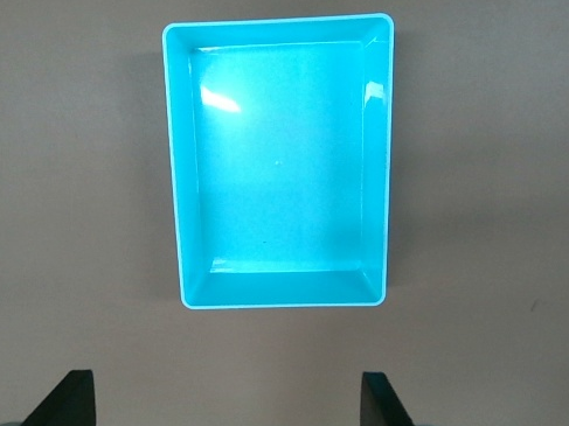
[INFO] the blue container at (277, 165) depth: 60 cm
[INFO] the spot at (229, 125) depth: 59 cm
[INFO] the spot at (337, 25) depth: 50 cm
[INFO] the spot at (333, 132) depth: 60 cm
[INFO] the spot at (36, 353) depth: 65 cm
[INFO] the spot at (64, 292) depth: 63 cm
